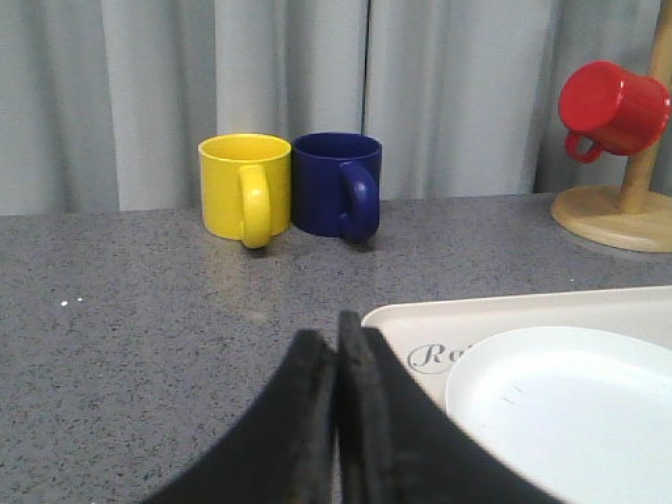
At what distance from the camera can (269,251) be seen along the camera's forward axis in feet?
1.953

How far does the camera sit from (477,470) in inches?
2.87

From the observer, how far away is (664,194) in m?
0.745

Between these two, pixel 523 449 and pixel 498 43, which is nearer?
pixel 523 449

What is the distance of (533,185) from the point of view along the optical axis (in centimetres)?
74.1

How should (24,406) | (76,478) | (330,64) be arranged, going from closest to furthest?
(76,478) < (24,406) < (330,64)

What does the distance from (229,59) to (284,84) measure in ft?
0.226

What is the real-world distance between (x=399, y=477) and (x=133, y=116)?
24.65 inches

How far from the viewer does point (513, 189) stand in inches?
28.68

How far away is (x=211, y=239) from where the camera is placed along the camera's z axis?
61.6 centimetres

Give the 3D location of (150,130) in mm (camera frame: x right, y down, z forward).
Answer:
(-189, -124, 652)

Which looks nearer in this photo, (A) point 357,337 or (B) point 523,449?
(A) point 357,337

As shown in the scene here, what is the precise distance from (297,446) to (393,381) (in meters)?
0.023

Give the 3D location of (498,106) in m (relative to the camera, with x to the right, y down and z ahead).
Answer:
(0.173, -0.155, 0.682)

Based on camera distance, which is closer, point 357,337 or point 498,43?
point 357,337

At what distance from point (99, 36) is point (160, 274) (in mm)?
260

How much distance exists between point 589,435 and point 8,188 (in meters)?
0.582

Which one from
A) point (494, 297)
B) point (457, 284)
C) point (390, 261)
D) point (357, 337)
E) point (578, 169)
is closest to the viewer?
point (357, 337)

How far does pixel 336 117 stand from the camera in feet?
2.161

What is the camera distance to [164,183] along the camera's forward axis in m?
0.681

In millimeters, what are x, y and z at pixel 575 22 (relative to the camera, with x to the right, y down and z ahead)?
(253, -242, 675)

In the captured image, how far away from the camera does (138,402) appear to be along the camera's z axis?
0.403 meters

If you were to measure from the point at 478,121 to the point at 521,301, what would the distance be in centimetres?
25.8
